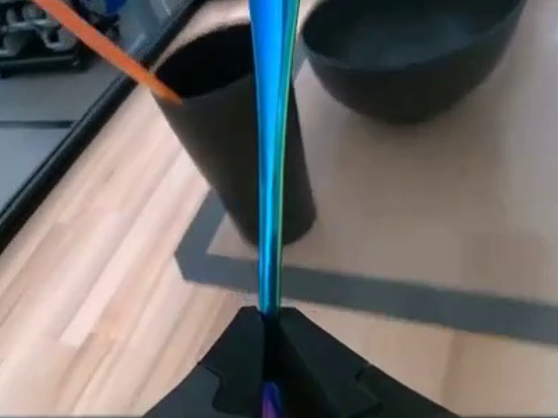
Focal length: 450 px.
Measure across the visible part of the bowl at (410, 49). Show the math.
Physical size ≈ 12.5 cm
Edge pixels: (308, 61), (498, 61)
Size in pixels = 498 - 308 = 190 px
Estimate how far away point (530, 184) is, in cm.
28.7
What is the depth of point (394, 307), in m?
0.266
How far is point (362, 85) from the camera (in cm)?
30.8
